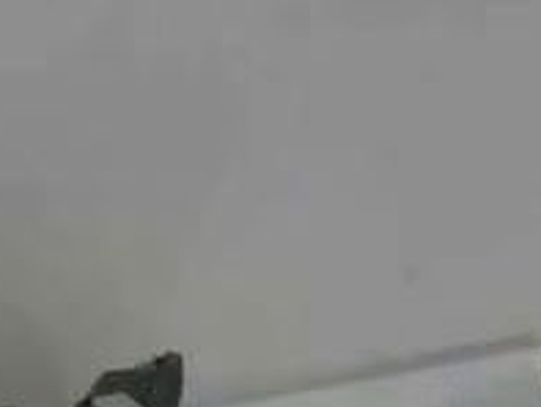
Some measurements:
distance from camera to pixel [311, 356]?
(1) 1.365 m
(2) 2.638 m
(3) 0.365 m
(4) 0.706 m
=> (4)
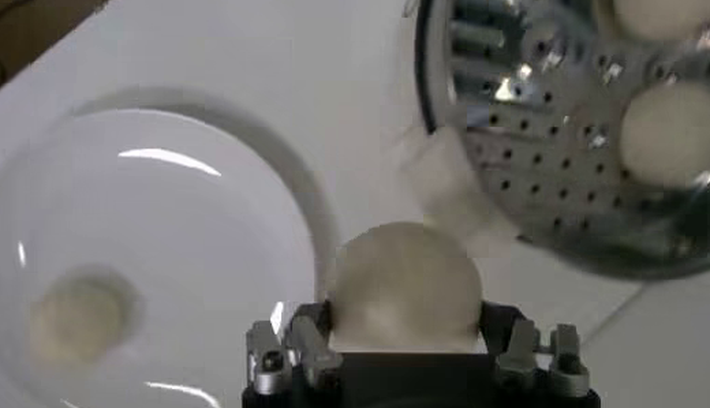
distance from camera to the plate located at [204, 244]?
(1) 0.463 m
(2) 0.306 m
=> (1)
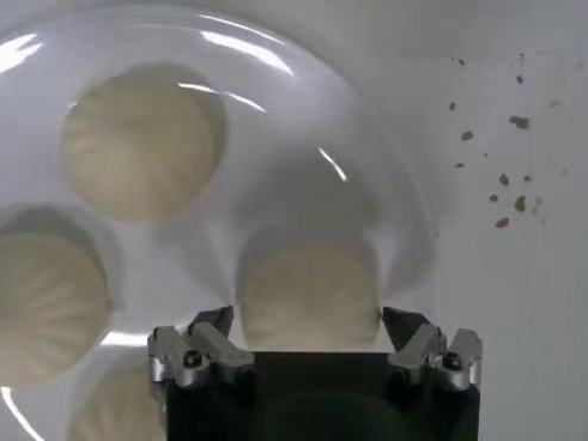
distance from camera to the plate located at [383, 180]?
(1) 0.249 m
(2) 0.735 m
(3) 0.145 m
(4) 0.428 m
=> (1)
